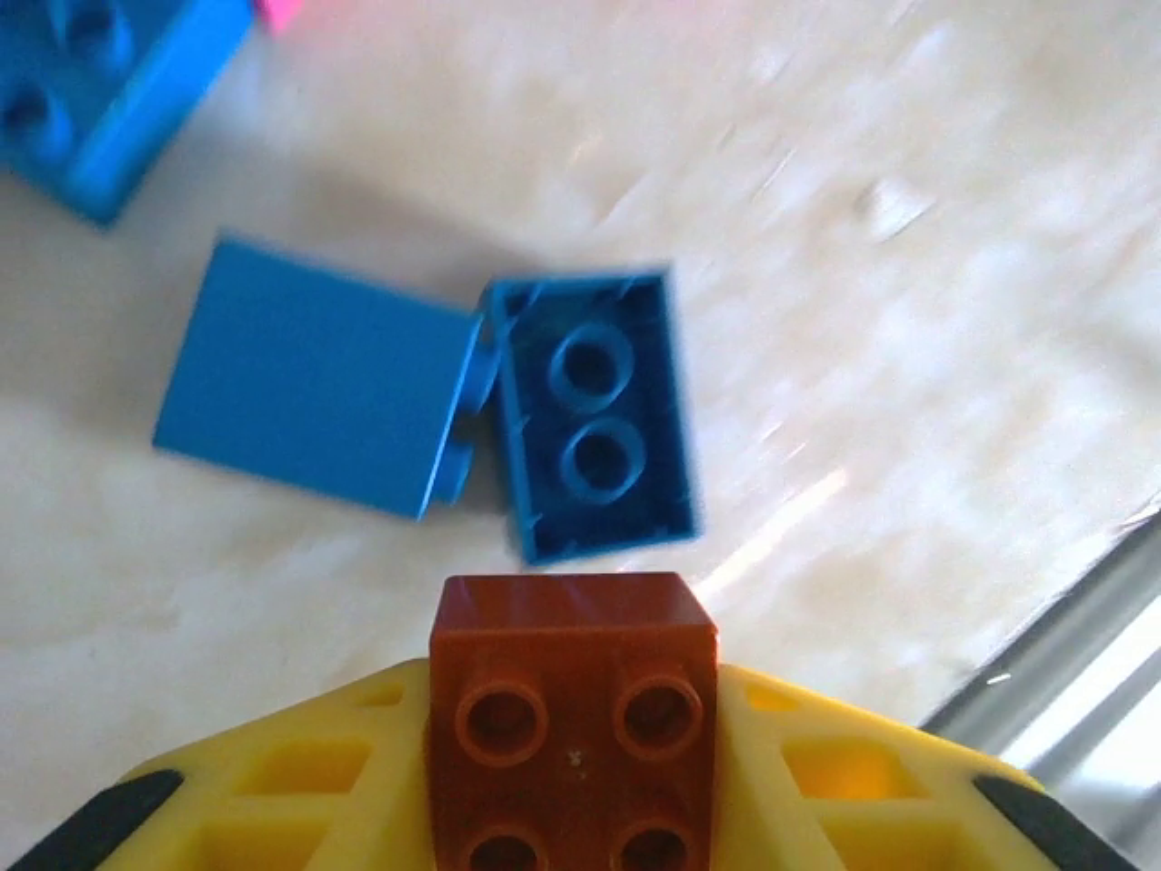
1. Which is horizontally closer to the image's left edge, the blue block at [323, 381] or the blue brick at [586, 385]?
The blue block.
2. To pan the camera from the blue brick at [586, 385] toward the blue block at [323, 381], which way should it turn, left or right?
Left.
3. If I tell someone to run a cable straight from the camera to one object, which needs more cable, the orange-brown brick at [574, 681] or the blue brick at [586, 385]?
The blue brick.
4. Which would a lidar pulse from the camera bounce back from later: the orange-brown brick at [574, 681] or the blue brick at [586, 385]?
The blue brick.
